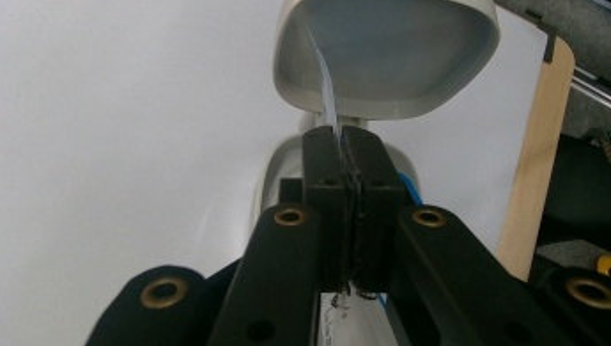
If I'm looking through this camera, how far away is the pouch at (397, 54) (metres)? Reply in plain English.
Maybe 0.143 m.
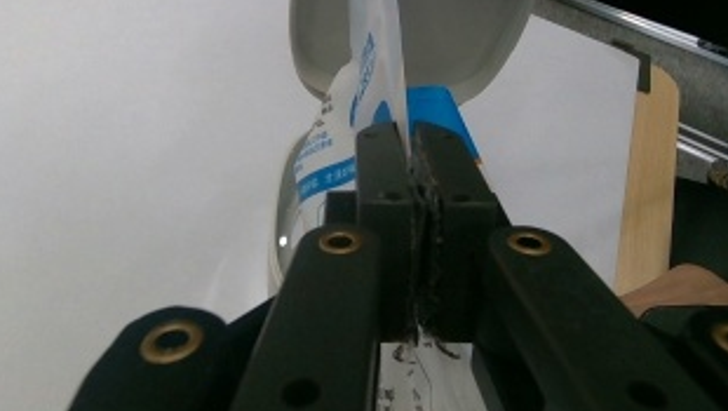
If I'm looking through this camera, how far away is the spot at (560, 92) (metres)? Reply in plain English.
Maybe 0.362 m.
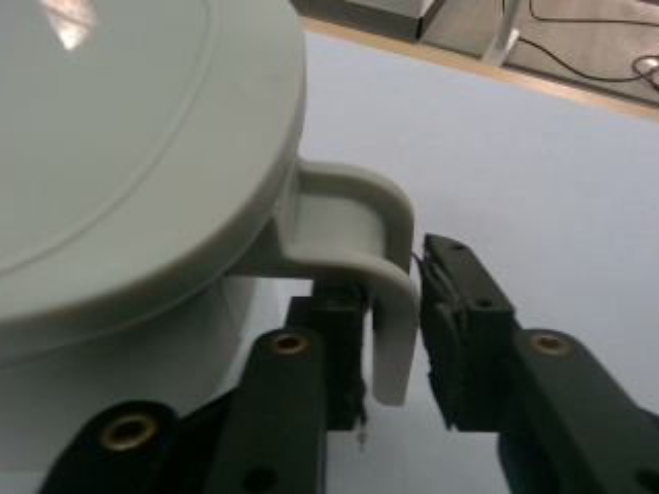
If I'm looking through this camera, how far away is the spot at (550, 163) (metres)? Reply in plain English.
Maybe 0.220 m.
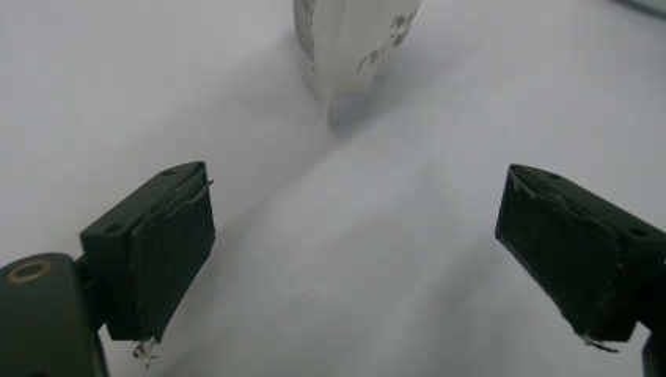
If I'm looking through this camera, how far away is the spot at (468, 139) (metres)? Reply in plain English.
Maybe 0.139 m.
